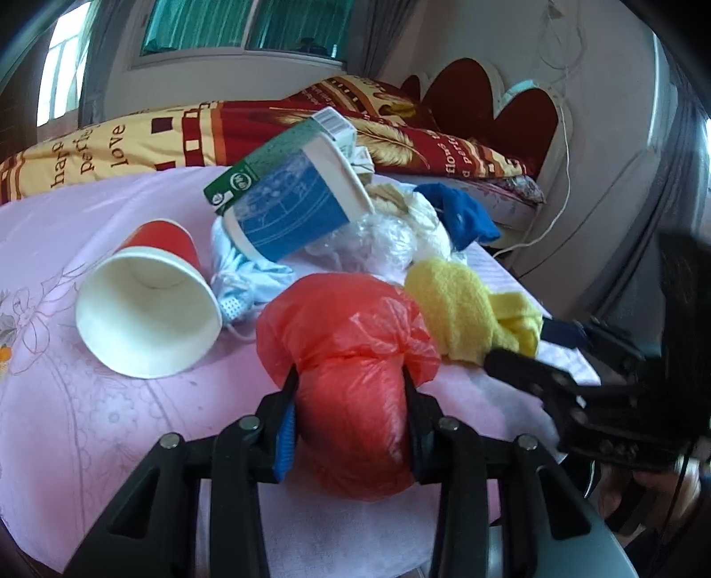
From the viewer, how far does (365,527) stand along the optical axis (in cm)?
8.3

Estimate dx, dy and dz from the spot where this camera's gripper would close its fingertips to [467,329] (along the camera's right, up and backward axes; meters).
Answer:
(0.066, 0.020, -0.008)

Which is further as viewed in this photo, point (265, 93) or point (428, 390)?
point (265, 93)

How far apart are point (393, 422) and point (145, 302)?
0.159 metres

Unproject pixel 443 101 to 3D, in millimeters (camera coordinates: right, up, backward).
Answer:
(538, 1127, -1146)

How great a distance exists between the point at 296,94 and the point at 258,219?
1722 mm

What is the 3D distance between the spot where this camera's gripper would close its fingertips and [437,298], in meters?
0.063

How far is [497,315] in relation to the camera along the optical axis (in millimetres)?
140

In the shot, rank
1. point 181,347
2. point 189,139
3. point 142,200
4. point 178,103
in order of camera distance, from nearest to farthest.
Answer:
point 181,347, point 142,200, point 189,139, point 178,103

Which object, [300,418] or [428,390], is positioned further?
[428,390]

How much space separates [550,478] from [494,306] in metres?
0.109

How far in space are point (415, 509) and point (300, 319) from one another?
9.8 cm

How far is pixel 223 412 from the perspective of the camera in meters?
0.110

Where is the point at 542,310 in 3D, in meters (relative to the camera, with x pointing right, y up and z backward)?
(0.204, -0.007, -0.232)

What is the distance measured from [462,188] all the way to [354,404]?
732 mm

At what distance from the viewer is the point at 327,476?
90 millimetres

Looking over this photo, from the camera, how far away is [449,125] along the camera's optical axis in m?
1.135

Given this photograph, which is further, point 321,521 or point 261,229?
point 261,229

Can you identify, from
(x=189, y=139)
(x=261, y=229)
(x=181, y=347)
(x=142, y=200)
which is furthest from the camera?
(x=189, y=139)

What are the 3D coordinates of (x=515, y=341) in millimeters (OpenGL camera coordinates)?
(101, -23, -142)

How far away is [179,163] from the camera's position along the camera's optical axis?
379 millimetres

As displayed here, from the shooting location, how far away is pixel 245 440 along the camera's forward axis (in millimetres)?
67

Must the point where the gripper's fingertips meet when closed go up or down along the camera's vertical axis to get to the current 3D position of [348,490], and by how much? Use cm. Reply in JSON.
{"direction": "down", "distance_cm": 3.5}

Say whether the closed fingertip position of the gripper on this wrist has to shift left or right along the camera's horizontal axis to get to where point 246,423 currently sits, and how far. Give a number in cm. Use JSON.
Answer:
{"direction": "left", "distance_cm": 3.1}

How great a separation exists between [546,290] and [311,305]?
108.5cm

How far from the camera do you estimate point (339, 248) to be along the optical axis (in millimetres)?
202

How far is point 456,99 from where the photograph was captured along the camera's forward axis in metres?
1.064
